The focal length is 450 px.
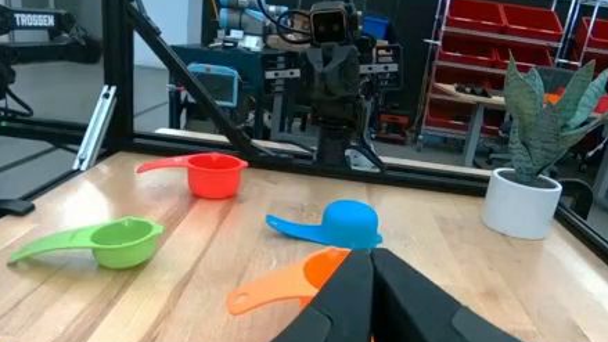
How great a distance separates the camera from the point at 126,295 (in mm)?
386

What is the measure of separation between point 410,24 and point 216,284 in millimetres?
4094

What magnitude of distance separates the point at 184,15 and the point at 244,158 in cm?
436.8

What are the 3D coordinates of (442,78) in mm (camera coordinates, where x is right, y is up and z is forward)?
(1264, 842, 4060)

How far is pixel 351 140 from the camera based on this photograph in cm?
75.1

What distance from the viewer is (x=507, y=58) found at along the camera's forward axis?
3.94 metres

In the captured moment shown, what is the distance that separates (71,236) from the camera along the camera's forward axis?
1.400ft

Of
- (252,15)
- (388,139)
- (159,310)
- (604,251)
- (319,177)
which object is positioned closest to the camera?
(159,310)

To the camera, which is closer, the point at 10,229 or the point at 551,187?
the point at 10,229

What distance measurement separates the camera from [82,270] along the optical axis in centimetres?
41.6

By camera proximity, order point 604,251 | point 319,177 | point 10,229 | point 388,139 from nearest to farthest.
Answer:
point 10,229, point 604,251, point 319,177, point 388,139

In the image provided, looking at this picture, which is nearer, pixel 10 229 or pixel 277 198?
pixel 10 229

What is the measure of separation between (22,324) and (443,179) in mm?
628

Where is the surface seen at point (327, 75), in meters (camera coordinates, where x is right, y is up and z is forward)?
(0.028, 0.112, 0.533)

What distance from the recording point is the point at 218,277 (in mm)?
429

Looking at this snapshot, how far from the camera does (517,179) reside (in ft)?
2.02

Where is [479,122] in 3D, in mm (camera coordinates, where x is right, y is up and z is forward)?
(1295, 355, 3252)

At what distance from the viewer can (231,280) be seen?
1.398 ft

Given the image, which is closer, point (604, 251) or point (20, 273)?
point (20, 273)

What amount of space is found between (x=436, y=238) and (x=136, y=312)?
0.37m

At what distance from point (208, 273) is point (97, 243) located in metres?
0.11

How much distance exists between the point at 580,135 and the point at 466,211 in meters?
0.19

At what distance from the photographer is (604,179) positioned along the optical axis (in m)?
3.29
